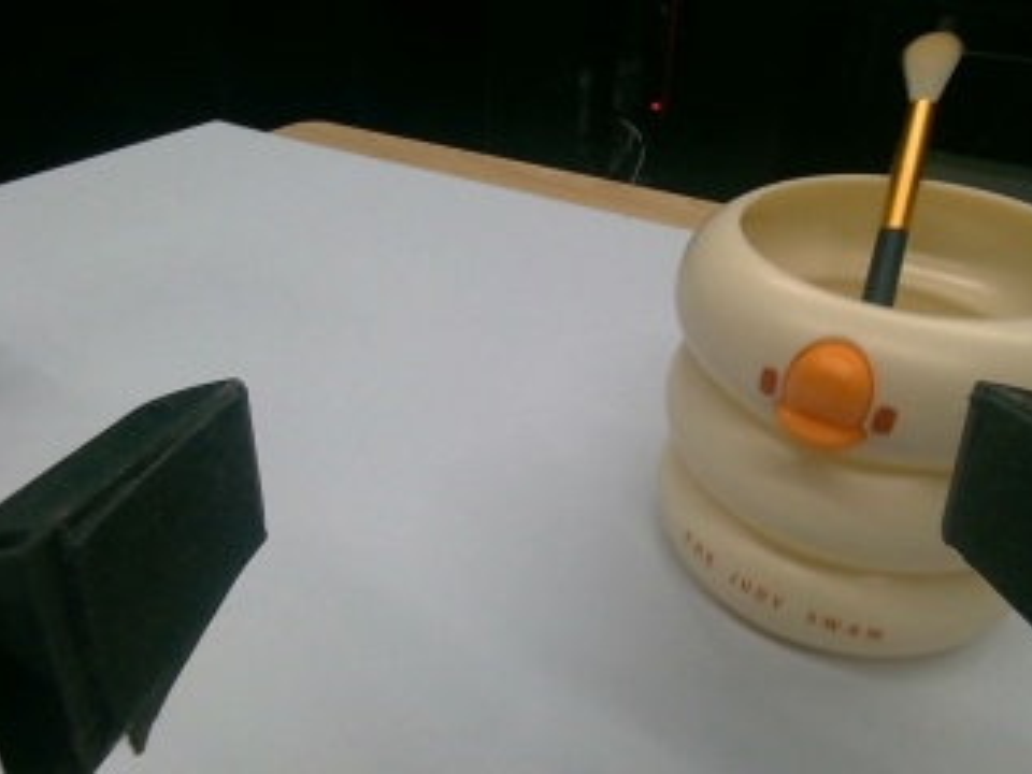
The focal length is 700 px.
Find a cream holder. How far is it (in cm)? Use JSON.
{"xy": [823, 378], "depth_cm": 13.3}
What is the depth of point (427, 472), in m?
0.24
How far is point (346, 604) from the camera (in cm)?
20.0
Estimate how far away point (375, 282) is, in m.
0.36
